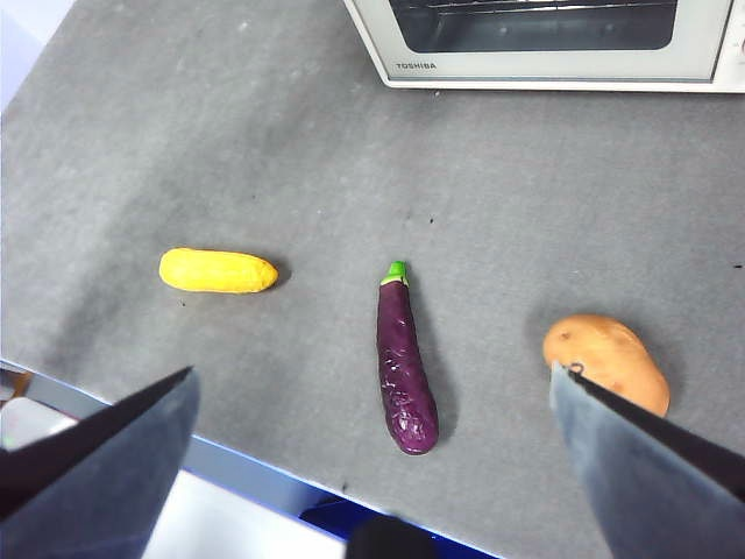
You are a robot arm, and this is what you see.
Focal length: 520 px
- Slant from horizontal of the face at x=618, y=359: 7°
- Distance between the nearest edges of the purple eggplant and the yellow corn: 111 millimeters
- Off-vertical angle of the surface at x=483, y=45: 3°
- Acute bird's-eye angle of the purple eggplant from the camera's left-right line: 79°
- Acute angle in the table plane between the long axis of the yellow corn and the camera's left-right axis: 10°
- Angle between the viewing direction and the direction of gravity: 30°
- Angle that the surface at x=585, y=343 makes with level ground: 15°
